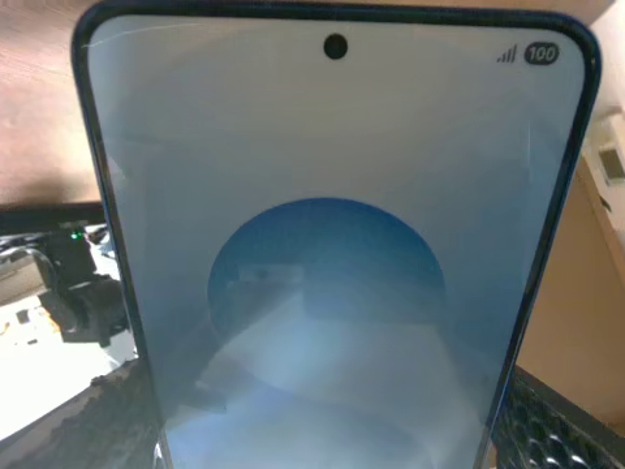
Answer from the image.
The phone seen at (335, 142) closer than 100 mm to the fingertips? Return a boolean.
True
